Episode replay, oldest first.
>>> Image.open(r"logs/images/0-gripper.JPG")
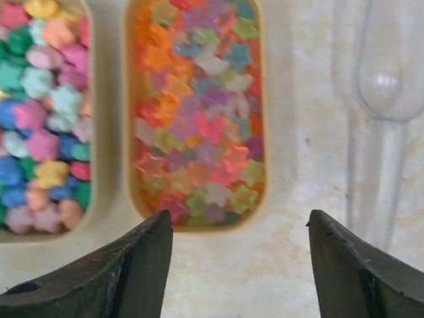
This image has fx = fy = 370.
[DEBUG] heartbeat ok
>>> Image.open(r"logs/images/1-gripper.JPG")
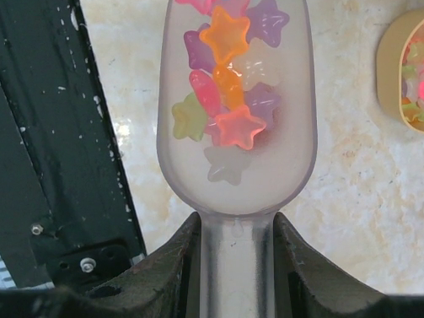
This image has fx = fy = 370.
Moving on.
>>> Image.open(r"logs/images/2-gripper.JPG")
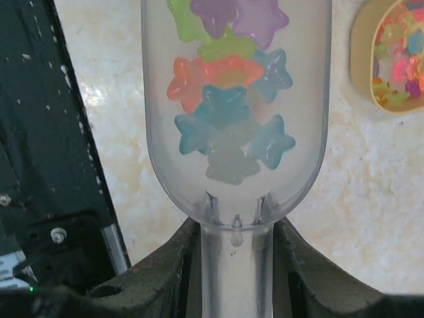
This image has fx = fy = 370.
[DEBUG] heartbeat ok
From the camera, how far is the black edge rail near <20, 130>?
approx. 30.3 cm

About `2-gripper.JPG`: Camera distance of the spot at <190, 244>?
approx. 10.6 cm

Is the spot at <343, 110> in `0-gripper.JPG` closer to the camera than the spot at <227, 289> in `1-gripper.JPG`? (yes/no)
no

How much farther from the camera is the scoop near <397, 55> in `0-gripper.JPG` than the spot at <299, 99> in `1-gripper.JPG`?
17.7 cm

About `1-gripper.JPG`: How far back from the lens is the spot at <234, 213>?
approx. 11.9 cm

